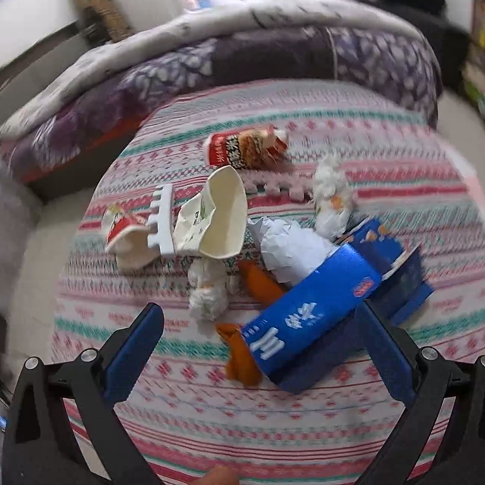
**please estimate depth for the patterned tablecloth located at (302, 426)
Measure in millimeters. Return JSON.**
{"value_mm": 150}

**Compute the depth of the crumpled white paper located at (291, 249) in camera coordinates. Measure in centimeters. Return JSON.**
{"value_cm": 18.5}

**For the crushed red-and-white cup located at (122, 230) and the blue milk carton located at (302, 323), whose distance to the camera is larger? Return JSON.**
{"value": "crushed red-and-white cup"}

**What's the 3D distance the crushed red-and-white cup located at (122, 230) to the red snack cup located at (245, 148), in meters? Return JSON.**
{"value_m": 0.164}

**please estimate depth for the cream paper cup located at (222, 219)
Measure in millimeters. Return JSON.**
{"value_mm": 195}

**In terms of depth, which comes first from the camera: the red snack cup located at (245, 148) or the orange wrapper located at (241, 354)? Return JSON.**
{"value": "orange wrapper"}

